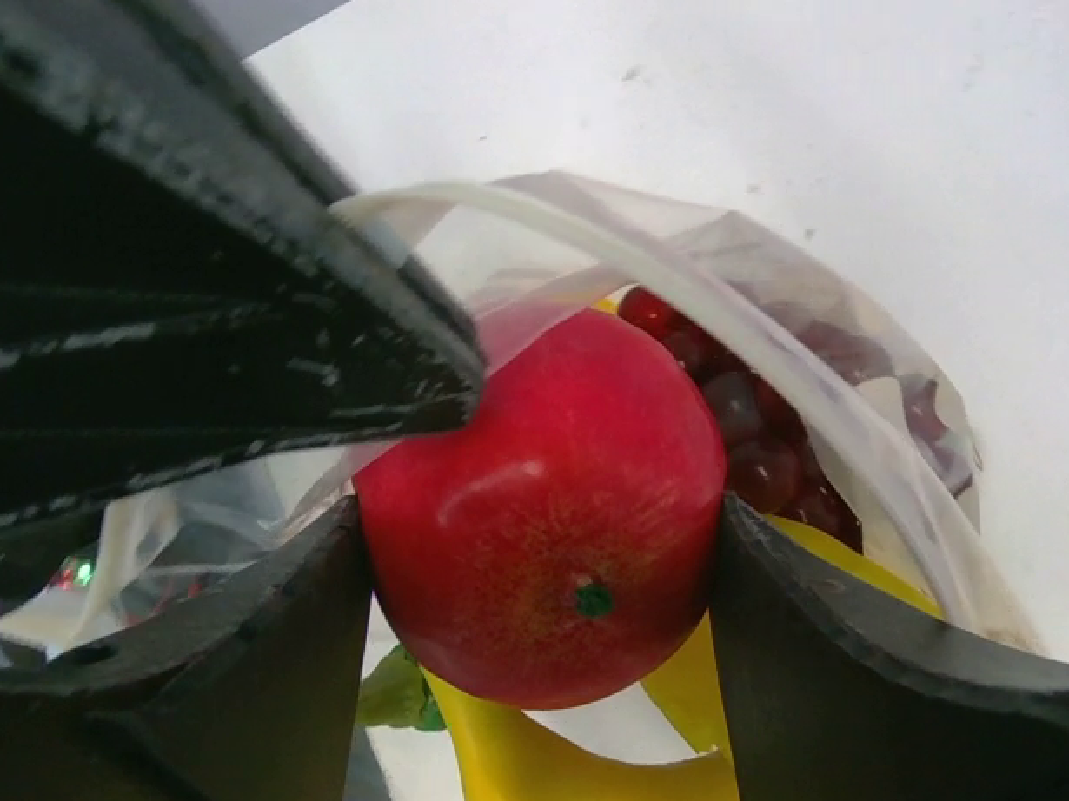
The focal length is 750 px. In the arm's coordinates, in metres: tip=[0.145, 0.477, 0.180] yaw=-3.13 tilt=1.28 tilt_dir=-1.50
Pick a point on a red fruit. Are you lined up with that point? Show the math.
Red fruit: at (543, 489)
Going straight down, the gripper lands at: (543, 513)
Offset right in the image ~ 0.008 m
Offset up in the image ~ -0.006 m (measured parallel to the ground, though from here the point appears above the landing spot)
Image right, in the arm's axes = (cos(yaw), sin(yaw)) = (cos(-3.13), sin(-3.13)) = (-1.000, -0.012)
Image up, in the arm's axes = (-sin(yaw), cos(yaw)) = (0.012, -1.000)
Move = offset right * image right + offset up * image up = 0.008 * (-1.000, -0.012) + (-0.006) * (0.012, -1.000) = (-0.008, 0.006) m
New position = tip + move = (0.145, 0.477) + (-0.008, 0.006) = (0.137, 0.483) m
Length of the move = sqrt((-0.008)**2 + 0.006**2) = 0.010 m
Lined up (within 0.02 m)? 0.010 < 0.02, so yes
